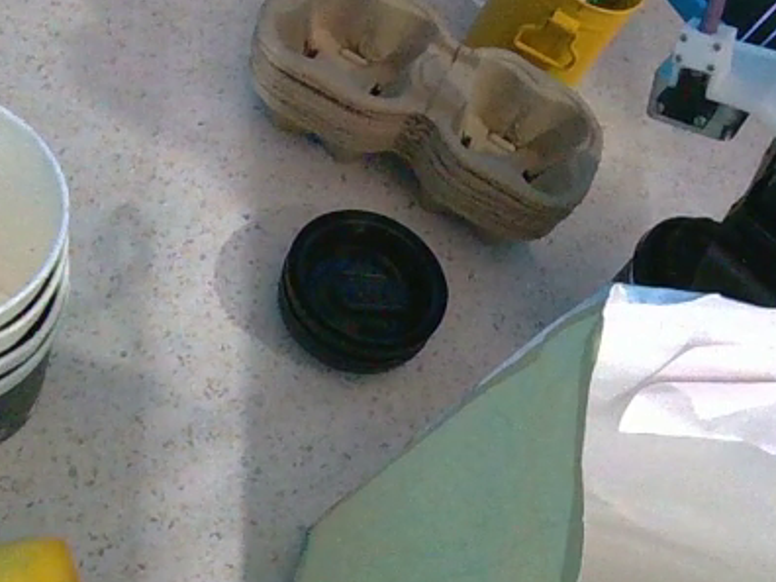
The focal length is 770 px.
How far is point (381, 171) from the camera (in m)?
0.501
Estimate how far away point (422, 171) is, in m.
0.453
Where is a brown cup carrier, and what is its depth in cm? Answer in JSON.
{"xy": [532, 134], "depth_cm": 49.8}
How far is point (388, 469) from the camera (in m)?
0.267
